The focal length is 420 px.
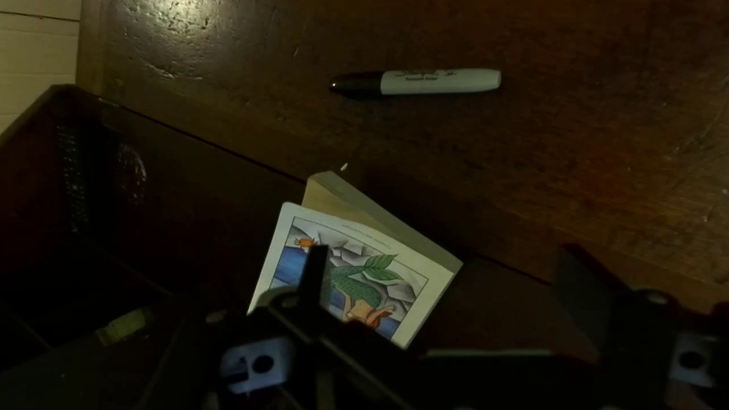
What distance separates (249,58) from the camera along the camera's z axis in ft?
1.38

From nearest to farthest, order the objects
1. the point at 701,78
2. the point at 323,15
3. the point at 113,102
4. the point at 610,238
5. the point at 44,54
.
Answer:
the point at 701,78 → the point at 610,238 → the point at 323,15 → the point at 113,102 → the point at 44,54

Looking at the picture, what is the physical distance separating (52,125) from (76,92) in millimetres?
55

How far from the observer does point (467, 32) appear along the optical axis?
0.31 meters

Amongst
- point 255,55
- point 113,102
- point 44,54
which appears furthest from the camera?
point 44,54

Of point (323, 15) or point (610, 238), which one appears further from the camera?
point (323, 15)

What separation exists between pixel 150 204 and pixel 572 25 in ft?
1.71

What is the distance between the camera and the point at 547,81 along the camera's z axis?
11.42 inches

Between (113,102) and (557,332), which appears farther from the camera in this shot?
(113,102)

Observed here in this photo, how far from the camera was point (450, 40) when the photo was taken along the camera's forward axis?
31.7cm

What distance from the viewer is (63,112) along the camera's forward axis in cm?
57.8

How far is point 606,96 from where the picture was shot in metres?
0.28

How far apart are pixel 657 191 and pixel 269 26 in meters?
0.35

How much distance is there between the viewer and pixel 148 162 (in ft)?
1.78

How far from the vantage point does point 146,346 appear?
400 millimetres

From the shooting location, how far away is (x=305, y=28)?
378 millimetres

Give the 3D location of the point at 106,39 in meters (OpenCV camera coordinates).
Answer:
(-0.326, -0.209, 0.534)

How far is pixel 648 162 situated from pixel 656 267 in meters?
0.07

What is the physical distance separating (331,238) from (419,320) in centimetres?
9.5

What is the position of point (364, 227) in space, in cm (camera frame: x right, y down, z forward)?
(0.0, 1.6, 30.5)

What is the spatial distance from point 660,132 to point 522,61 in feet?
0.33

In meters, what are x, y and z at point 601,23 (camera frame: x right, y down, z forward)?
(0.151, -0.116, 0.268)

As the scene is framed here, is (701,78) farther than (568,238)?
No
